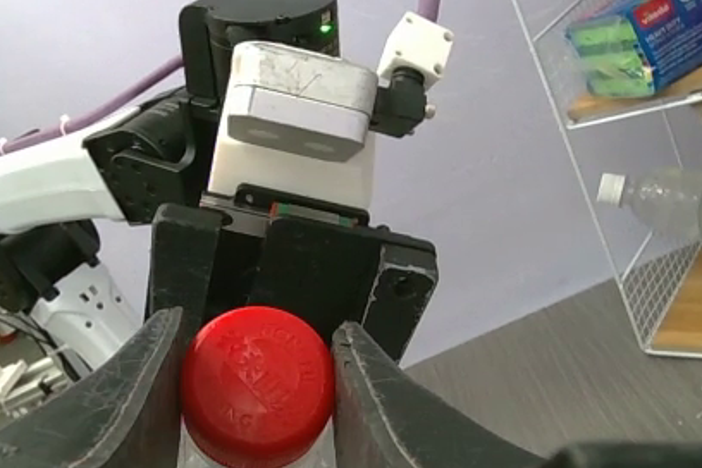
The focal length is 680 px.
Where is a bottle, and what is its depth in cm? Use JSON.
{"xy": [665, 197], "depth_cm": 60.7}
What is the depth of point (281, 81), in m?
0.20
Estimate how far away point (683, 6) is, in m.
0.48
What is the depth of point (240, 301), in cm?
25.5
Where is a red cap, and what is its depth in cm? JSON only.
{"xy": [258, 367], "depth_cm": 12.2}
